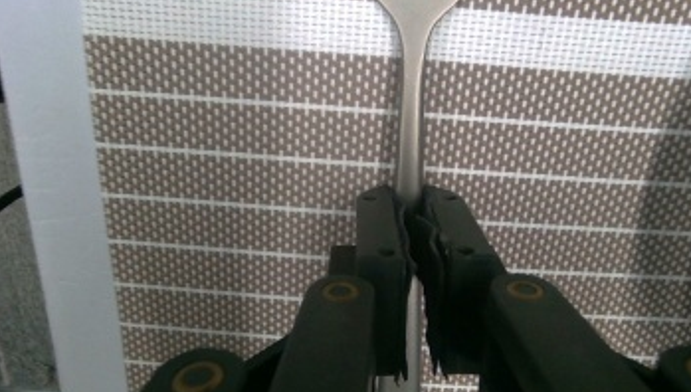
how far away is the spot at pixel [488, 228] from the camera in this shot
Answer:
The depth is 108 mm.
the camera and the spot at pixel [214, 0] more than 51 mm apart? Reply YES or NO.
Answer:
YES
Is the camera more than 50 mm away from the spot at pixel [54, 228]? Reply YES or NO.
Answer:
YES
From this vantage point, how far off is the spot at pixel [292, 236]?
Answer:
It's 113 mm away.
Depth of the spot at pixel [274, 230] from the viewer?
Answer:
113 mm, roughly.
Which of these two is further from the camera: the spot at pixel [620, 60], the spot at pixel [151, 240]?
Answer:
The spot at pixel [151, 240] is further away.
